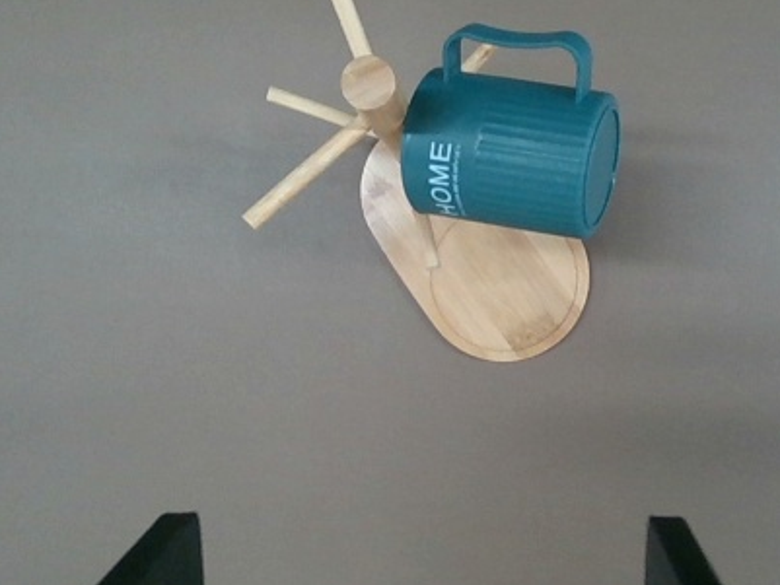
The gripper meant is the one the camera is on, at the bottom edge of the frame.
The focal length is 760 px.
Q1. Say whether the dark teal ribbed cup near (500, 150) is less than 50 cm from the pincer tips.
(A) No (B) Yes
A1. B

